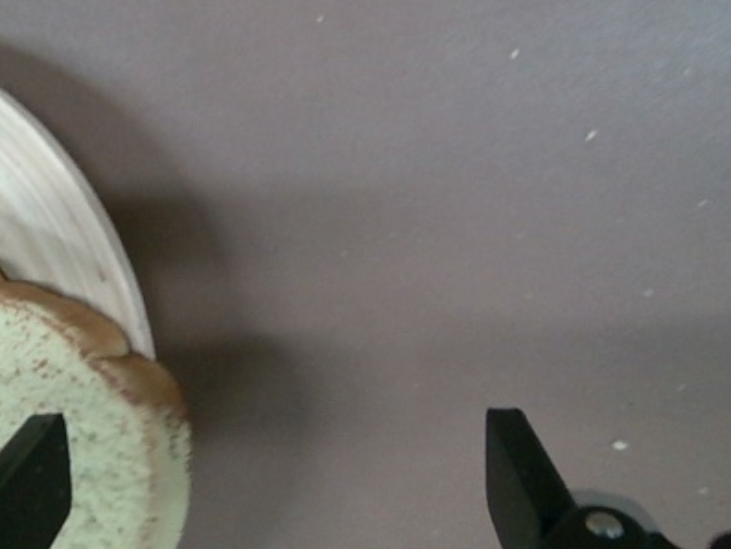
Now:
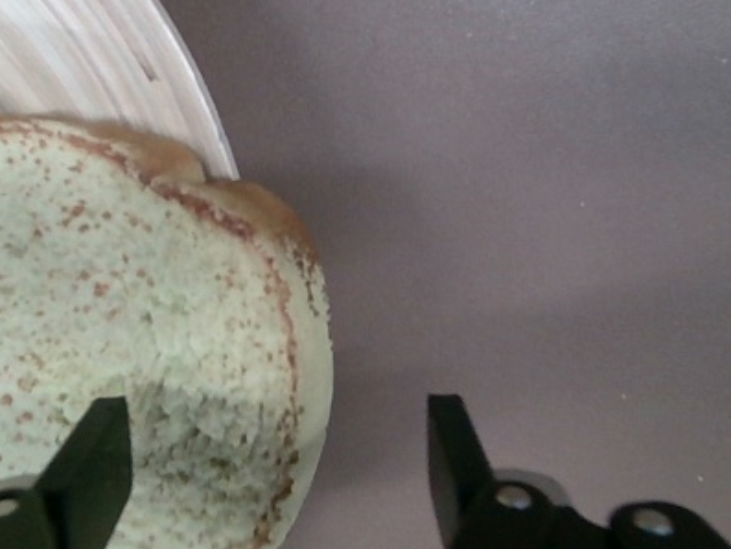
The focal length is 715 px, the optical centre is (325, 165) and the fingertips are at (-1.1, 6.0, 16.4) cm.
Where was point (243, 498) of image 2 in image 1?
out of view
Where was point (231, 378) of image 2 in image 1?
[116, 490]
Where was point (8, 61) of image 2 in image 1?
[20, 245]
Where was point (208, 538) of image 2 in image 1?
out of view
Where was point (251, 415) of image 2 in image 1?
[125, 516]
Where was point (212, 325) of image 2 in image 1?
[110, 454]
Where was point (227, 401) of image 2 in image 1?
[113, 504]
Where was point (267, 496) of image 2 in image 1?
out of view
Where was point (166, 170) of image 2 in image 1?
[99, 348]
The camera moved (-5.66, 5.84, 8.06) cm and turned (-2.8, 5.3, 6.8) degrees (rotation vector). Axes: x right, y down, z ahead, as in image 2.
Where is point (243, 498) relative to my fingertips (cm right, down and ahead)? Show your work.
In image 1: out of view, so can't triangulate
Estimated depth ≈ 15.6 cm
Right of the camera = (x - centre x) * depth / focal length = (243 - 325) * 15.6 / 715 = -1.8 cm
Down from the camera = (y - centre y) * depth / focal length = (498 - 165) * 15.6 / 715 = 7.3 cm
From the fingertips = (right, down, depth) - fingertips = (-1.8, 7.3, 15.6) - (-1.1, 6.0, 16.4) = (-0.7, 1.3, -0.8) cm
Between the fingers? maybe
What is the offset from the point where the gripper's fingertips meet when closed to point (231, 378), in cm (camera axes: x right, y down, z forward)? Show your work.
In image 1: (116, 490)
Lens distortion: small
With the camera's turn undone = (116, 490) rotated by (2.8, -5.3, -6.8) degrees = (86, 484)
Disparity in x = 86 - 231 = -145 px
Pixels from centre = 86 - 325 = -239 px
Depth = (focal length * move right - pixels from centre * move ahead) / disparity = (715 * (-5.66) - (-239) * 8.06) / (-145) = (-4046.9 - (-1926.34)) / (-145) = -2120.56 / (-145) = 14.6 cm
Right of the camera = (x - centre x) * depth / focal length = (231 - 325) * 14.6 / 715 = -1.9 cm
Down from the camera = (y - centre y) * depth / focal length = (378 - 165) * 14.6 / 715 = 4.3 cm
From the fingertips = (right, down, depth) - fingertips = (-1.9, 4.3, 14.6) - (-1.1, 6.0, 16.4) = (-0.8, -1.7, -1.8) cm
Between the fingers? no
